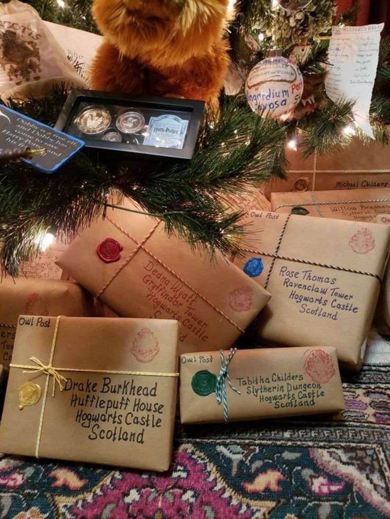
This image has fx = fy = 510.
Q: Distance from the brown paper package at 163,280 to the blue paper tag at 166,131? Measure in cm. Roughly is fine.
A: Approximately 21 cm.
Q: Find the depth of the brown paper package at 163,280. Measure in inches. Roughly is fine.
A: Approximately 27 in.
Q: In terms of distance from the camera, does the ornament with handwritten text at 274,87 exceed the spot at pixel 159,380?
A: Yes.
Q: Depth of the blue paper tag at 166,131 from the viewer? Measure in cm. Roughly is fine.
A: Approximately 57 cm.
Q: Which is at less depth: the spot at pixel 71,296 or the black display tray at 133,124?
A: The black display tray at 133,124.
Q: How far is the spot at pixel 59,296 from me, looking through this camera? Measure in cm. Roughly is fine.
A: Approximately 69 cm.
